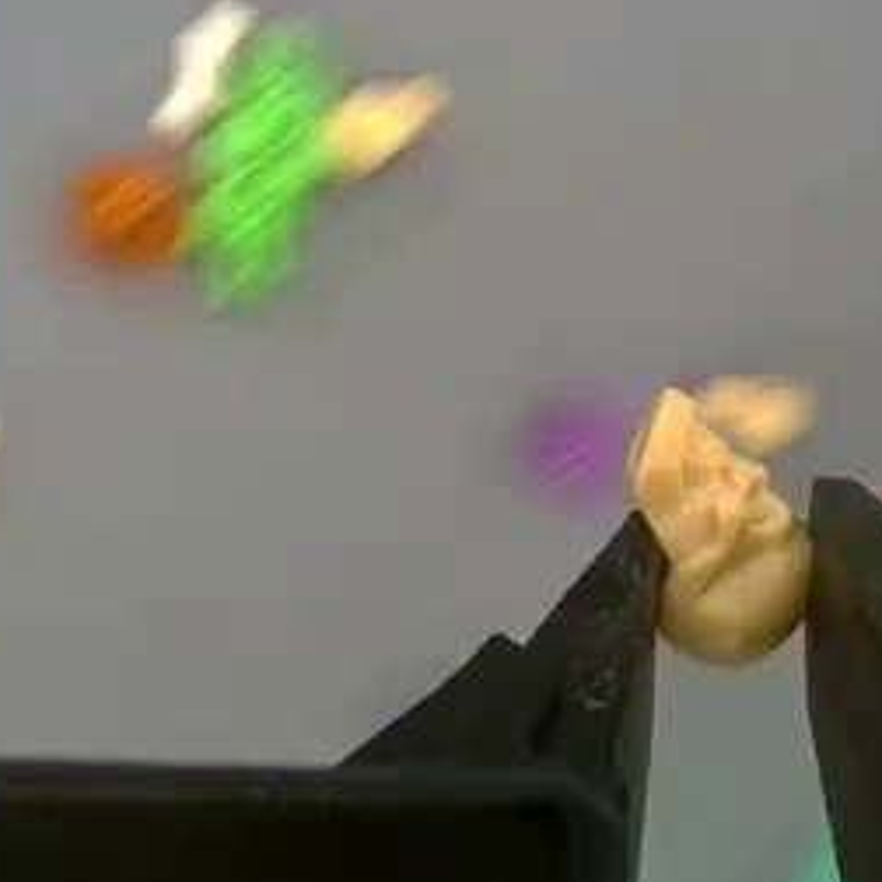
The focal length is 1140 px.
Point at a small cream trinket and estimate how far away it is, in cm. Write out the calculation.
Position in the image: (722, 575)
Edges: (699, 405), (751, 658)
Size in the image = √((751 − 699)² + (658 − 405)²) = 258 px
True size ≈ 2.3 cm
Distance from the camera = focal length × true size / size in the image = 1140 × 2.3 / 258 = 10.2 cm
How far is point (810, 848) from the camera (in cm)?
26.2
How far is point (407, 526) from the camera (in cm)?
23.9
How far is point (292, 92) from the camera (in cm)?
23.9
